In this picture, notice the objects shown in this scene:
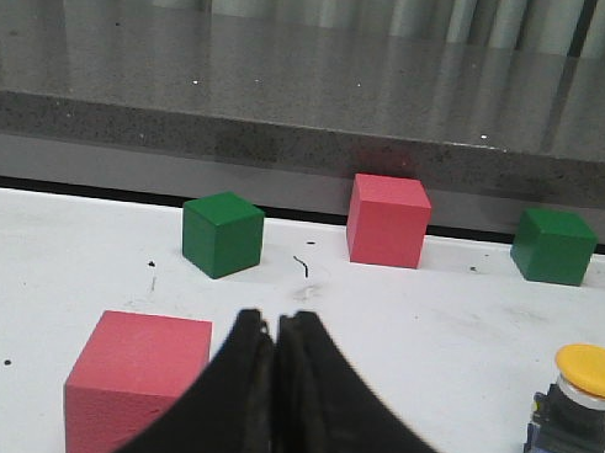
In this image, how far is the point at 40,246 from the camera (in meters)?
0.483

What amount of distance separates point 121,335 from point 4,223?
0.271 m

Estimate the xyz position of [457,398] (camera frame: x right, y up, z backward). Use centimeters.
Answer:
(9.7, -10.8, -38.7)

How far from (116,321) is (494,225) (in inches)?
15.69

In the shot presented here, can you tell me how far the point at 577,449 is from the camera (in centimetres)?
31.7

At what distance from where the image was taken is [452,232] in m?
0.594

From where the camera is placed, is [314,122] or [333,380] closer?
[333,380]

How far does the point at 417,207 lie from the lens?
0.498 m

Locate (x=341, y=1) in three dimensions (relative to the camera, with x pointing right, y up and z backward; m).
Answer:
(0.070, 0.398, -1.070)

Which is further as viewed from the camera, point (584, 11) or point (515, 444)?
point (584, 11)

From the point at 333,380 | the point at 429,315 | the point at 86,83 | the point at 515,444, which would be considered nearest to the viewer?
the point at 333,380

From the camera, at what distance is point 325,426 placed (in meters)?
0.078

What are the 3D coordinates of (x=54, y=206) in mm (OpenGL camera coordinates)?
(-226, 19, -547)

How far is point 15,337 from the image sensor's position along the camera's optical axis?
1.253 feet

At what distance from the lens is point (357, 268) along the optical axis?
0.516 meters

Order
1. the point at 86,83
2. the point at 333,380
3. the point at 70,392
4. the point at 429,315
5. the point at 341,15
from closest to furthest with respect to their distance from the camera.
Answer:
the point at 333,380, the point at 70,392, the point at 429,315, the point at 86,83, the point at 341,15

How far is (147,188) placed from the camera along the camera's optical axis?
22.75 inches

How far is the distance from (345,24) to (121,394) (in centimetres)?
95.0

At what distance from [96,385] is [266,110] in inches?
14.35

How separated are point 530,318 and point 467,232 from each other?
13.1 cm

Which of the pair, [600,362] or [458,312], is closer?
[600,362]

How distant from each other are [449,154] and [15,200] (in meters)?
0.397

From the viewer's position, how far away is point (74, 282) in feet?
1.458
